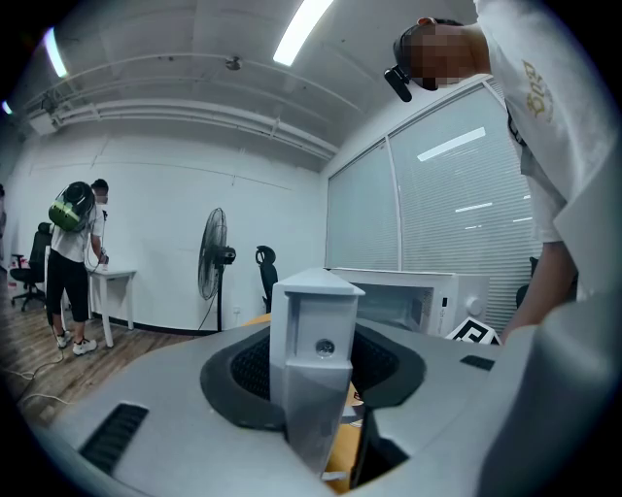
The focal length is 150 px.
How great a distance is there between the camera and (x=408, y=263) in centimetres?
101.8

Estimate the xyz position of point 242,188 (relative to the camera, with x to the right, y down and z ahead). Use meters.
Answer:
(-0.937, -0.795, 1.800)

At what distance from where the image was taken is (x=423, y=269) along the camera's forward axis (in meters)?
0.91

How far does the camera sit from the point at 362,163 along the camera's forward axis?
155.4cm

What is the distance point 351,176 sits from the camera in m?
1.72

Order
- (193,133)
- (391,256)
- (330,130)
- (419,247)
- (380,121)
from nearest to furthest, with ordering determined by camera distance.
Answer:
(419,247) → (391,256) → (380,121) → (193,133) → (330,130)

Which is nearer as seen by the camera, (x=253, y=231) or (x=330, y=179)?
(x=253, y=231)

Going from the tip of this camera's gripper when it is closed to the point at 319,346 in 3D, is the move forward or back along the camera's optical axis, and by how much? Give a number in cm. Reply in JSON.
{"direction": "back", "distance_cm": 4.0}

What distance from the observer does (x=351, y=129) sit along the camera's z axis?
1758 mm

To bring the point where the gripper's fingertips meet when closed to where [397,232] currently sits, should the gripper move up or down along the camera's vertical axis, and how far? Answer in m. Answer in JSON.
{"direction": "up", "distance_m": 0.179}

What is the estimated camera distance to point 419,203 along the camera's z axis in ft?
3.20

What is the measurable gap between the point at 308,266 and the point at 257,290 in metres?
0.76

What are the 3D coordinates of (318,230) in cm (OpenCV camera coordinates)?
(9.5, -25.3, 217.2)

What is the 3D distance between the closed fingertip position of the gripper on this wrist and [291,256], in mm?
1874

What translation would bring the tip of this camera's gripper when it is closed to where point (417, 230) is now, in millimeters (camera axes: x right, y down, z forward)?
(799, -183, 871)

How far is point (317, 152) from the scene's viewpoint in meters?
2.04

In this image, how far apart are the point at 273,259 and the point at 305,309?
45.61 inches

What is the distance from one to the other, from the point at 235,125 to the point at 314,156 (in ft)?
4.63

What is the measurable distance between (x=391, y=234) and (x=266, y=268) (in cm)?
109.9

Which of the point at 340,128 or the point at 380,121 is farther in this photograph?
the point at 340,128

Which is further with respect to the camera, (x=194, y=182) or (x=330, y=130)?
(x=330, y=130)

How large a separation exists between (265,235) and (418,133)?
2000 millimetres

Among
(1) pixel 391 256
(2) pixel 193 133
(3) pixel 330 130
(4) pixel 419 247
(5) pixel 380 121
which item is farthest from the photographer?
(3) pixel 330 130

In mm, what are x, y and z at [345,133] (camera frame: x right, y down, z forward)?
(510, -1738, 1875)

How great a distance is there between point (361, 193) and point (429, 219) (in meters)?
0.82

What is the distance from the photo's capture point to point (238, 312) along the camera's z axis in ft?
5.25

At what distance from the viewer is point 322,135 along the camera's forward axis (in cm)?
226.6
